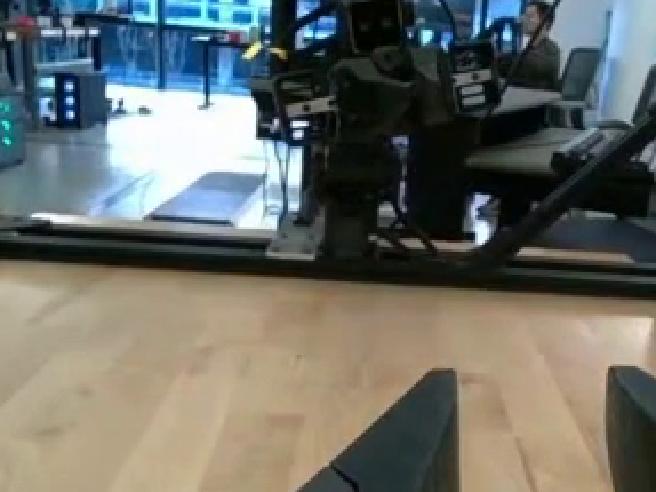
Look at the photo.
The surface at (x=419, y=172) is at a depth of 1.09 meters.
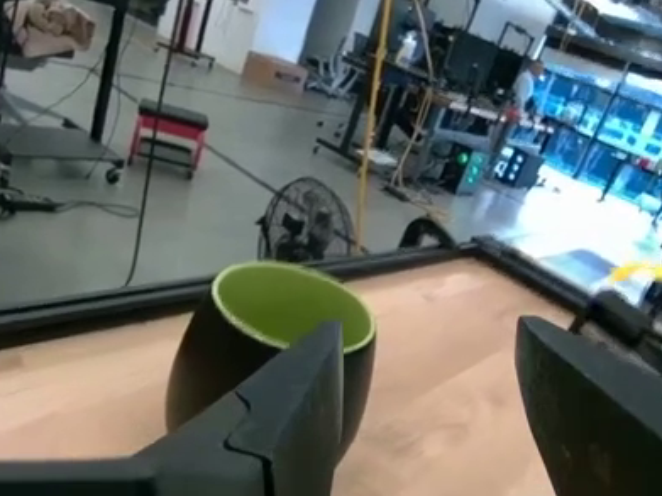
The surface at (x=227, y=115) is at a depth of 4.79 meters.
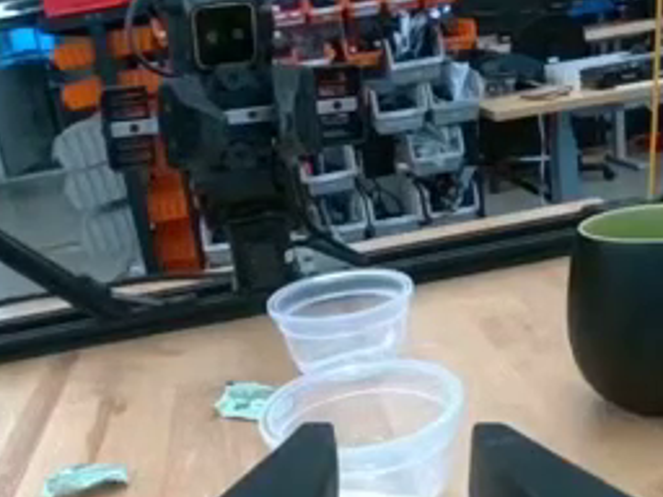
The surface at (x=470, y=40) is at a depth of 2.45 meters.
